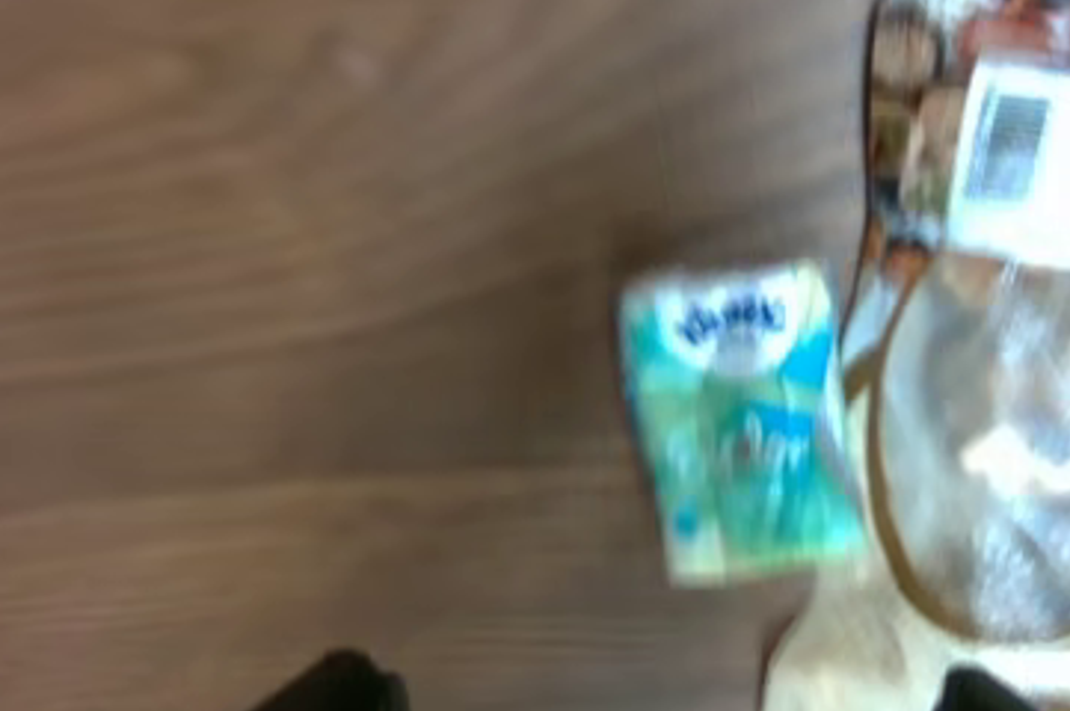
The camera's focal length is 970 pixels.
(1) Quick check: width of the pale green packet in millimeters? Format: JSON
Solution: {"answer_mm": 47}
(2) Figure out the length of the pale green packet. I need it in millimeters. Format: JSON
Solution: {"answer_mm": 73}
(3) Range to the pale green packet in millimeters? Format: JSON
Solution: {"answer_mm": 225}
